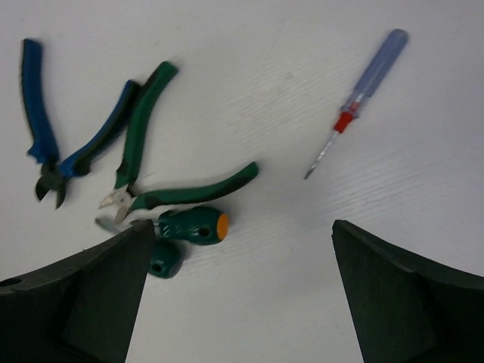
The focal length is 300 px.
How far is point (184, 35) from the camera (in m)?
0.25
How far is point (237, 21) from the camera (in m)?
0.24
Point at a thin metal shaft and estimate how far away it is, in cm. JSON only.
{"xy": [335, 134], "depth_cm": 24.0}
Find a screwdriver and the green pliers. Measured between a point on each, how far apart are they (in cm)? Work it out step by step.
Screwdriver: pixel (392, 47), depth ≈ 22.0 cm
Green pliers: pixel (125, 197), depth ≈ 26.9 cm
Gap across the image ≈ 24.7 cm
Depth gap = 26.9 − 22.0 = 4.9 cm
Total distance = √(gap across the image² + depth gap²) = √(24.7² + 4.9²) = 25.2 cm
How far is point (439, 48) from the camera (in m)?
0.22
